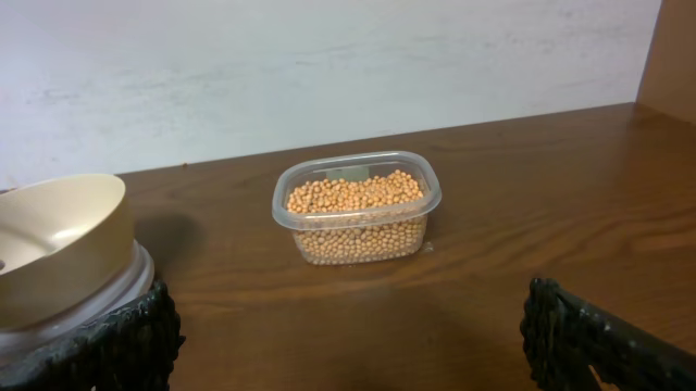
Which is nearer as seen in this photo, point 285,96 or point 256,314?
point 256,314

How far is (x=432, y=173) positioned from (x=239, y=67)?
0.35 metres

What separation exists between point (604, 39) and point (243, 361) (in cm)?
70.2

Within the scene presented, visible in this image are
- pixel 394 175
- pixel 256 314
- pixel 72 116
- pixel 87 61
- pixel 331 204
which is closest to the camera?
pixel 256 314

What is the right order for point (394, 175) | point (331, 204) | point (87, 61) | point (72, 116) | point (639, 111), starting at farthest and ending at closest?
point (639, 111)
point (72, 116)
point (87, 61)
point (394, 175)
point (331, 204)

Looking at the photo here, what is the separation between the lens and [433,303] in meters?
0.30

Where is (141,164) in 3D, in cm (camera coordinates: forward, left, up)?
(60.0, 34.7, 5.0)

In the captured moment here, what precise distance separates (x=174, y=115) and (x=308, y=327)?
43.2 centimetres

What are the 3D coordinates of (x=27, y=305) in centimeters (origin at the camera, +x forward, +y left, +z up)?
(25.6, 23.2, -8.2)

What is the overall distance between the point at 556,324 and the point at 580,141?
555 millimetres

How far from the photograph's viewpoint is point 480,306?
0.961 feet

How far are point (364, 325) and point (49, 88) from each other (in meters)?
0.58

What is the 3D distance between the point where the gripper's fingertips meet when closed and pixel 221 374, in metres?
0.22

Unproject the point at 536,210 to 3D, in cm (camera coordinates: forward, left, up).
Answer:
(39.7, -21.7, -1.9)

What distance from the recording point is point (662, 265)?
308mm

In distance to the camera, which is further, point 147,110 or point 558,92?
point 558,92

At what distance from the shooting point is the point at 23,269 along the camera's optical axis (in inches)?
9.52

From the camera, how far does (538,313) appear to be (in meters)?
0.09

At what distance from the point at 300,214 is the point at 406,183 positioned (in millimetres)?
122

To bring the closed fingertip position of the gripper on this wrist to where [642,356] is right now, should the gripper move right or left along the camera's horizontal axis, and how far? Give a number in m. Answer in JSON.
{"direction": "right", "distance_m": 0.052}

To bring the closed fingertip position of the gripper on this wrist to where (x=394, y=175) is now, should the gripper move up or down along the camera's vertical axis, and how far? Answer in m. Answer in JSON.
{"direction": "up", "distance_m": 0.055}

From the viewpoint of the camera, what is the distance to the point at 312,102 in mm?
576

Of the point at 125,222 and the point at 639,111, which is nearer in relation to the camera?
the point at 125,222

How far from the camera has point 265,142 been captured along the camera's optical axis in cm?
60.4

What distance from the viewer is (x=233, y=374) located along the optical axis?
266mm

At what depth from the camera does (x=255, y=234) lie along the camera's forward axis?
42.1 cm

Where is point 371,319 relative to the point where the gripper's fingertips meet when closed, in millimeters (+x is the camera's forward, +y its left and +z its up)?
(200, -23, -71)
